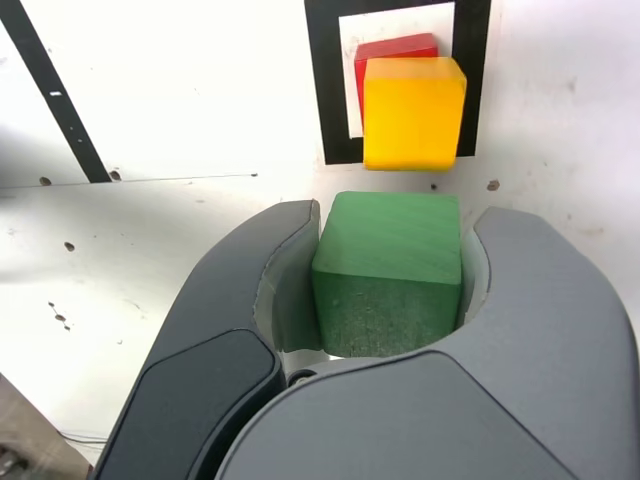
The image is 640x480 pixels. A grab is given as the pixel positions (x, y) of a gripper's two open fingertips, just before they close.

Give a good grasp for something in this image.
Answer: [[343, 107], [476, 103]]

